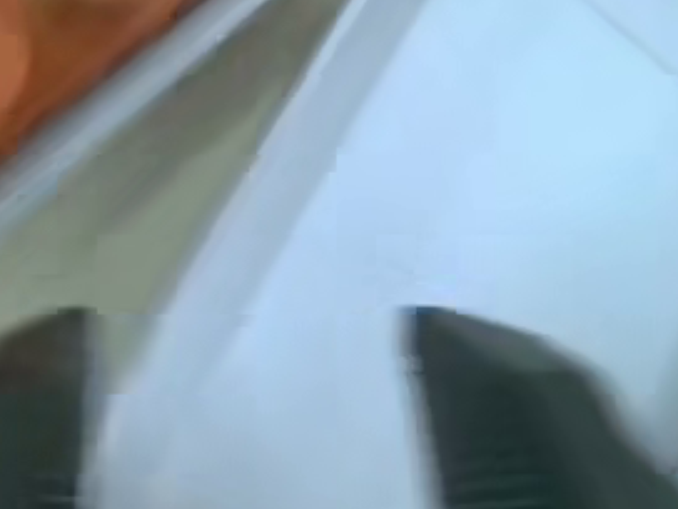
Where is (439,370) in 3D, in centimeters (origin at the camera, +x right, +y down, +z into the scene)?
(0.9, 1.1, 9.7)

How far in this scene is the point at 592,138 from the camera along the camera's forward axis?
222mm

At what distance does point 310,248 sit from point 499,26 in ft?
0.222

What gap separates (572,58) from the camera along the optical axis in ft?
0.730

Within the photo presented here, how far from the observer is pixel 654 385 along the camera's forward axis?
0.218 meters

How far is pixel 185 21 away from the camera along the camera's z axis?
0.539 feet

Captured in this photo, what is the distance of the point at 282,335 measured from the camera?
0.179 m

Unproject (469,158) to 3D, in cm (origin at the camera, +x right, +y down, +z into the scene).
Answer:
(2.6, -1.9, 20.6)

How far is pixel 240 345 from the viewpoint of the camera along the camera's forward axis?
0.174 m

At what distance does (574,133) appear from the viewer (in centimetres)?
22.0

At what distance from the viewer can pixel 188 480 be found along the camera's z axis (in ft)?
0.541

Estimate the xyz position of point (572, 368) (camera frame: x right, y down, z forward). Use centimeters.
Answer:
(1.9, 0.9, 8.4)

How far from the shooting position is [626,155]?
0.738 ft
